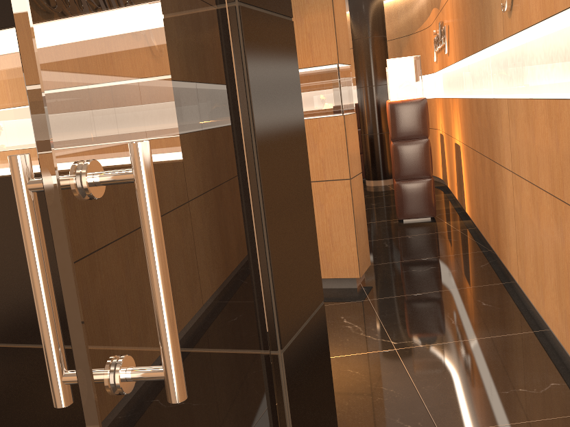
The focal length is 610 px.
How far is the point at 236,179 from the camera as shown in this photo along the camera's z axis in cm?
139

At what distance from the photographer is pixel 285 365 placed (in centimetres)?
160

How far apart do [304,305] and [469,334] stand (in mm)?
2451

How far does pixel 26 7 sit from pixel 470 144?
19.9ft

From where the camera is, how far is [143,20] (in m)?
0.91

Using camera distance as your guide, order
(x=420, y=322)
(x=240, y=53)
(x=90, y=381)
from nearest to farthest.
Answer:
(x=90, y=381), (x=240, y=53), (x=420, y=322)

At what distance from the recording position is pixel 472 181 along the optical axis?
6350 millimetres

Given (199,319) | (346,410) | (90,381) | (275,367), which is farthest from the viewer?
(346,410)

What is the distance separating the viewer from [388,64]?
7211mm

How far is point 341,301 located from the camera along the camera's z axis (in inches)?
190

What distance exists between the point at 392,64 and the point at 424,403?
4.98 metres

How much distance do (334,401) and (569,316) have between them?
5.68 ft

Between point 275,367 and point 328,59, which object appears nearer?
point 275,367

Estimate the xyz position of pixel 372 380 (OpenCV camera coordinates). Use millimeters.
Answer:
(488, 936, 3417)

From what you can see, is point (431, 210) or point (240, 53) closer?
point (240, 53)

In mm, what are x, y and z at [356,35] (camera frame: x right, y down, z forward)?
(1245, -3100, 10513)

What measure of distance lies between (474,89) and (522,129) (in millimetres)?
2011

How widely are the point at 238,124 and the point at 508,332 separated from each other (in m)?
2.99

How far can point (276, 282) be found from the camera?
157 centimetres

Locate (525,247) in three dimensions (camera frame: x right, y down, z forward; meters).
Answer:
(1.61, 0.23, 4.06)

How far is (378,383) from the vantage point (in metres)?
3.37

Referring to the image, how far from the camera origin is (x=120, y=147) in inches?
31.6

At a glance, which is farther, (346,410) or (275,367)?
(346,410)
